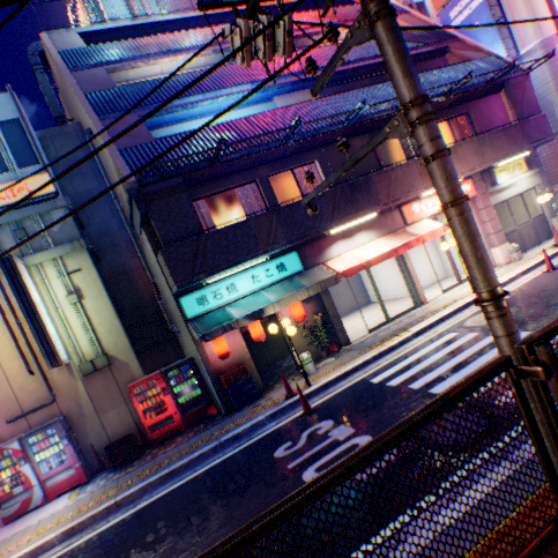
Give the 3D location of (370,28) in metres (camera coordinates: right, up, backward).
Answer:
(0.78, 2.13, -3.40)

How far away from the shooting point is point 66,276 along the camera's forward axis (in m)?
12.1

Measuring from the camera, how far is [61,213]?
1235cm

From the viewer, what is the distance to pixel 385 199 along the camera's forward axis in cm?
1352

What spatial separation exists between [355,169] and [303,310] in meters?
6.07

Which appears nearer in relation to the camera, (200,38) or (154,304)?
(154,304)

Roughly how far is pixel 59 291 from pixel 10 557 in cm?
732

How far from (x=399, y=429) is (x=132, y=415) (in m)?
12.2

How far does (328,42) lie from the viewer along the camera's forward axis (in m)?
3.97

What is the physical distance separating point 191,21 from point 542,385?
72.2 feet

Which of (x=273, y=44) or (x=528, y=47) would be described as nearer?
(x=273, y=44)

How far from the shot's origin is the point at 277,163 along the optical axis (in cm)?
1374

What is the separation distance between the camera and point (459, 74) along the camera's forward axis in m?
16.7

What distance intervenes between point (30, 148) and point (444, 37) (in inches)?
750

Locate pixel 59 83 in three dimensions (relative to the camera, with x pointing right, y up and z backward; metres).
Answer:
(-9.99, 8.77, -17.30)

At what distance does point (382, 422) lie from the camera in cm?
739

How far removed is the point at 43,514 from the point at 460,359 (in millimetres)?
11631

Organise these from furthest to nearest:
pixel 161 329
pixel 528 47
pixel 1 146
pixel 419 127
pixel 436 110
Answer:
pixel 528 47 → pixel 436 110 → pixel 161 329 → pixel 1 146 → pixel 419 127

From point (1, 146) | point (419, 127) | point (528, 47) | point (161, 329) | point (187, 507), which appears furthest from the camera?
point (528, 47)

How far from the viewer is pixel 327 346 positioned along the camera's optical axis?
1378 centimetres

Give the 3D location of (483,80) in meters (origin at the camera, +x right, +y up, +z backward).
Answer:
(8.54, 8.21, -16.50)

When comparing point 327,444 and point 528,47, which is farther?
point 528,47

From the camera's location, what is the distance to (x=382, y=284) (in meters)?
19.9
